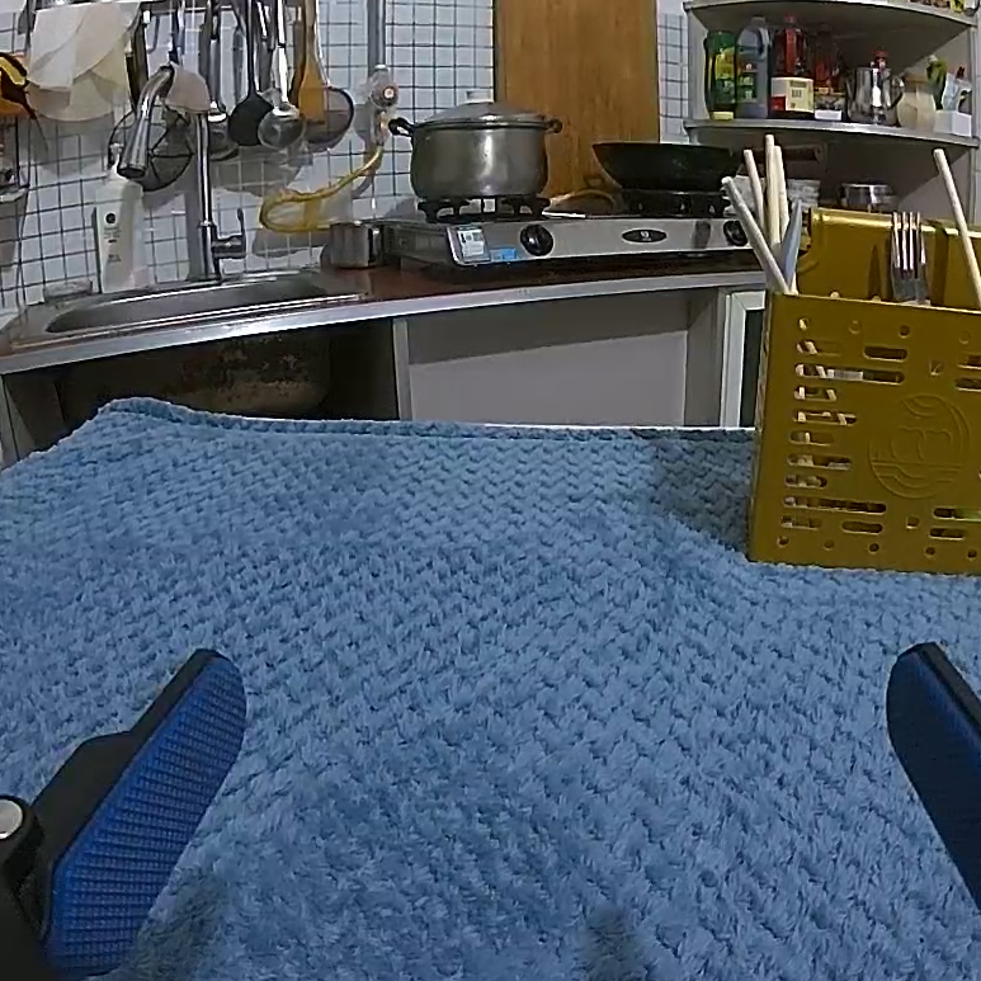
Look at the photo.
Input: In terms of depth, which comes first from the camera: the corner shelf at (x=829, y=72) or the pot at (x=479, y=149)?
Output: pot
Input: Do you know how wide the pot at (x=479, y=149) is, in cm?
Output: 23.6
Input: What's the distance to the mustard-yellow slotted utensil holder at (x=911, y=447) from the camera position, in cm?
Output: 33.5
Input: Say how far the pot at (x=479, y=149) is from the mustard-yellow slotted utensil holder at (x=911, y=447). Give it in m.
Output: 1.085
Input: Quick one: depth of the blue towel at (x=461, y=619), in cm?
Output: 31.9
